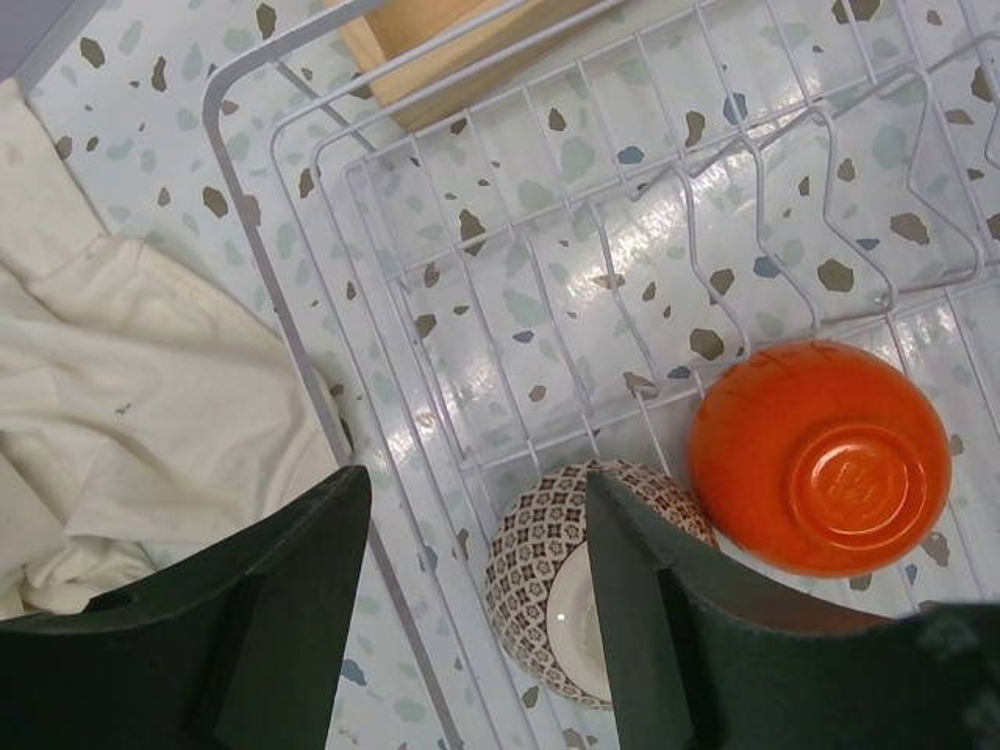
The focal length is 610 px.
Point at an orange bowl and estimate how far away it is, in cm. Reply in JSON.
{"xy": [821, 457], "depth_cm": 23.6}
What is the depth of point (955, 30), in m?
0.287
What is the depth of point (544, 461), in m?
0.337
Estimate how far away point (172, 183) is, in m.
0.360
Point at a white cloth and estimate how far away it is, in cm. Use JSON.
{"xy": [158, 425], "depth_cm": 33.2}
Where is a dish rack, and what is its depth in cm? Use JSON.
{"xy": [730, 180], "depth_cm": 30.9}
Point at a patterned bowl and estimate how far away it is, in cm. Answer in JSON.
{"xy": [539, 589], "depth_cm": 24.9}
